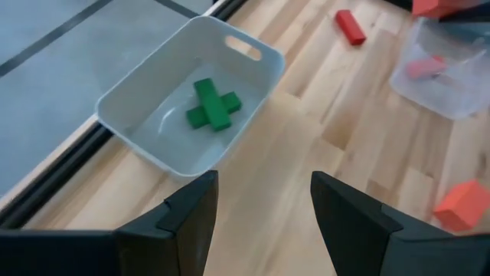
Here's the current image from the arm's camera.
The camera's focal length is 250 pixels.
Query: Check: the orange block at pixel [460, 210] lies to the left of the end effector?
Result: no
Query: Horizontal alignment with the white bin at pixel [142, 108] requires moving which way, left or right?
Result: Pretty sure it's left.
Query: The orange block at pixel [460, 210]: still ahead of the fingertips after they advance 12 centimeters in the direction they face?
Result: yes
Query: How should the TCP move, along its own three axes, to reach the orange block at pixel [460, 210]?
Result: Shift 9.5 inches right, 4.8 inches down and 5.9 inches forward.
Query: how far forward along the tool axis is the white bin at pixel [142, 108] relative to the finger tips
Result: About 8.5 inches along the axis.
